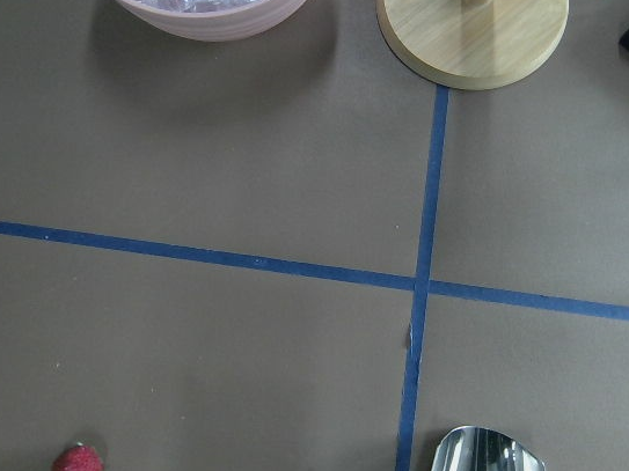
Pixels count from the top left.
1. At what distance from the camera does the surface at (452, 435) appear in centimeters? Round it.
That's 38 centimetres.
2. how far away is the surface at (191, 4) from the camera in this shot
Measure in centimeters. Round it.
I'd estimate 38 centimetres.
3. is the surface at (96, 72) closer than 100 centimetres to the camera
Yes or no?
yes
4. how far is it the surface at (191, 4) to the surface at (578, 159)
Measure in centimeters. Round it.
Close to 31 centimetres.
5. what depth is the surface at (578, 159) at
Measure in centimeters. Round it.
It's roughly 42 centimetres from the lens.
